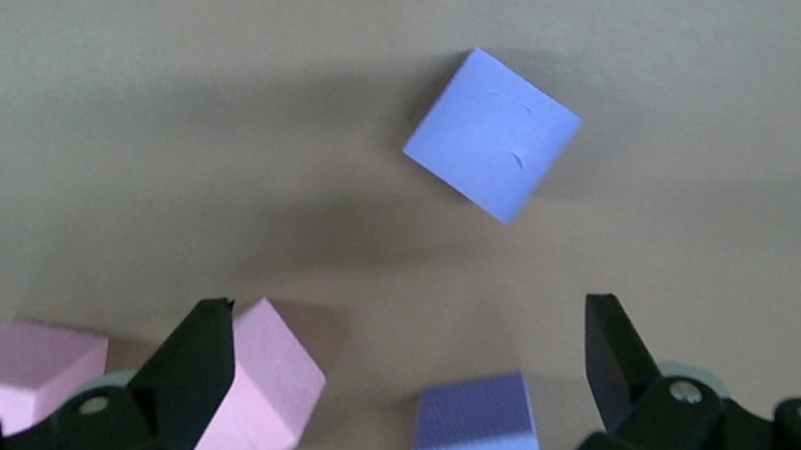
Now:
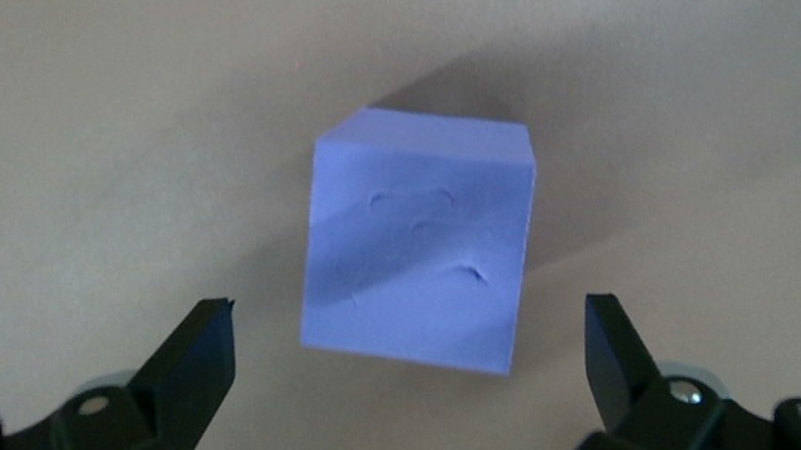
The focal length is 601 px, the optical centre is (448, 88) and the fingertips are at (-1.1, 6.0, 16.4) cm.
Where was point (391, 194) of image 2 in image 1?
[501, 95]
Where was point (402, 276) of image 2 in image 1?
[481, 141]
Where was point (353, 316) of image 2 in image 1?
[441, 148]
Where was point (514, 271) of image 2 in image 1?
[541, 172]
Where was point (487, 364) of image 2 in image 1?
[498, 212]
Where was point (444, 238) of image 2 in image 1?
[514, 134]
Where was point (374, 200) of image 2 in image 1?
[490, 94]
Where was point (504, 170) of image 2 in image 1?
[565, 116]
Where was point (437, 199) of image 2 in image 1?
[523, 111]
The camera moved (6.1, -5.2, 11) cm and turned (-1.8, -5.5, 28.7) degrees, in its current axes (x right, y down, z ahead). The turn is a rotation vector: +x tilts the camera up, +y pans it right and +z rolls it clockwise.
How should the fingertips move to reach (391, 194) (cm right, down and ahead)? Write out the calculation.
Same point in image 1: (501, 95)
Lens distortion: small
Without the rotation = (501, 95) rotated by (1.8, 5.5, -28.7) degrees = (550, 36)
Disparity in x = 550 - 391 = 159 px
Pixels from centre = 550 - 448 = 102 px
Depth = (focal length * move right - pixels from centre * move ahead) / disparity = (601 * 6.1 - 102 * 11) / 159 = (3666.1 - 1122) / 159 = 2544.1 / 159 = 16.0 cm
Right of the camera = (x - centre x) * depth / focal length = (391 - 448) * 16.0 / 601 = -1.5 cm
Down from the camera = (y - centre y) * depth / focal length = (194 - 88) * 16.0 / 601 = 2.8 cm
Offset = (right, down, depth) - fingertips = (-1.5, 2.8, 16.0) - (-1.1, 6.0, 16.4) = (-0.4, -3.2, -0.4) cm
Between the fingers? no
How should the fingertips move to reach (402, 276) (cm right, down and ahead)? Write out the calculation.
Same point in image 1: (481, 141)
Lens distortion: small
Without the rotation = (481, 141) rotated by (1.8, 5.5, -28.7) degrees = (554, 86)
Disparity in y = 86 - 276 = -190 px
Pixels from centre = 86 - 88 = -2 px
Depth = (focal length * move down - pixels from centre * move ahead) / disparity = (601 * (-5.2) - (-2) * 11) / (-190) = (-3125.2 - (-22)) / (-190) = -3103.2 / (-190) = 16.3 cm
Right of the camera = (x - centre x) * depth / focal length = (402 - 448) * 16.3 / 601 = -1.2 cm
Down from the camera = (y - centre y) * depth / focal length = (276 - 88) * 16.3 / 601 = 5.1 cm
Offset = (right, down, depth) - fingertips = (-1.2, 5.1, 16.3) - (-1.1, 6.0, 16.4) = (-0.1, -0.9, -0.1) cm
Between the fingers? yes
